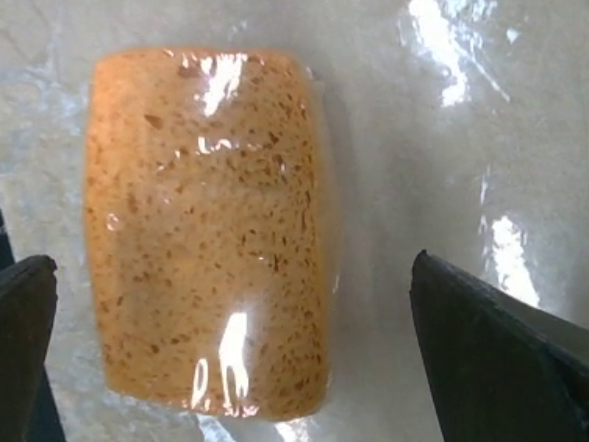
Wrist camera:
Q1. pixel x=192, y=258 further from lens than pixel x=361, y=367
Answer yes or no.
A1. no

Q2. Is it pixel x=500, y=133 or pixel x=486, y=424 that's closer to the camera?
A2. Should be pixel x=486, y=424.

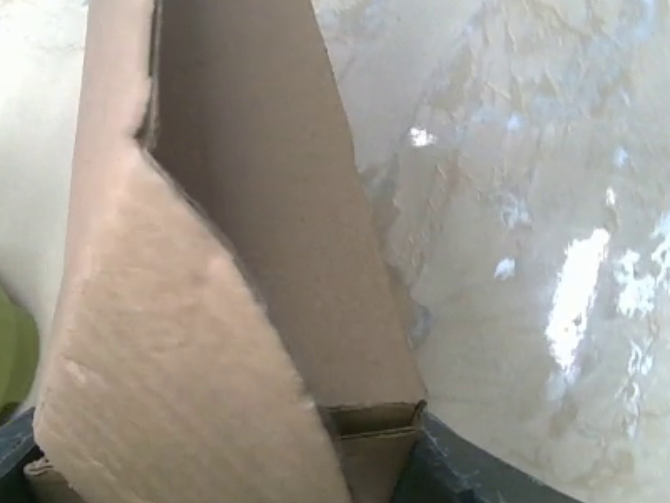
Q3. pixel x=278, y=273 further from lens than pixel x=508, y=309
Answer yes or no.
A3. no

Q4. Is it pixel x=169, y=472 or pixel x=318, y=86 that's closer to the camera?
A4. Should be pixel x=169, y=472.

